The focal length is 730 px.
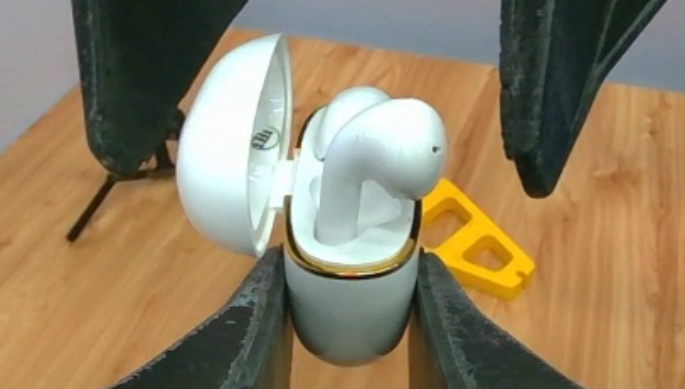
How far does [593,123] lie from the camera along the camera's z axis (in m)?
0.72

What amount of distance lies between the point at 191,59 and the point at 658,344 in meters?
0.47

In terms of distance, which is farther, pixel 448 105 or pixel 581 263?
pixel 448 105

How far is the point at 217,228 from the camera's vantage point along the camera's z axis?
108 millimetres

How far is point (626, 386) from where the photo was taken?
0.51 meters

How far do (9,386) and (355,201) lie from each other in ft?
1.68

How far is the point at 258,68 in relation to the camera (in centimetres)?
12.0

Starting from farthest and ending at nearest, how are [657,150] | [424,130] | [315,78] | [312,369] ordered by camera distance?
[315,78], [657,150], [312,369], [424,130]

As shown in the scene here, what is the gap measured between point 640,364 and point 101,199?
46.0cm

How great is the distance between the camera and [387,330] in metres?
0.12

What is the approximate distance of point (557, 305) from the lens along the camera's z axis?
561 millimetres

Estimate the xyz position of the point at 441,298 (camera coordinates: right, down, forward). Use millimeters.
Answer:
(16, 16, 115)

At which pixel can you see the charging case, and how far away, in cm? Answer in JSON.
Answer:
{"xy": [352, 320], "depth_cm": 11.7}

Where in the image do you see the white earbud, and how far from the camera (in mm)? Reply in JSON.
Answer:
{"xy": [386, 142], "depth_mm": 103}

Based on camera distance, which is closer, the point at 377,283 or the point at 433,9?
the point at 377,283

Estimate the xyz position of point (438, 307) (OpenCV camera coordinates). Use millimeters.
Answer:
(15, 17, 111)

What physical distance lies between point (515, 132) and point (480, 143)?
61.8 centimetres

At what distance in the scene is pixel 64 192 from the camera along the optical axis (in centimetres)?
69.2

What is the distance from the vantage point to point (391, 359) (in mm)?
534
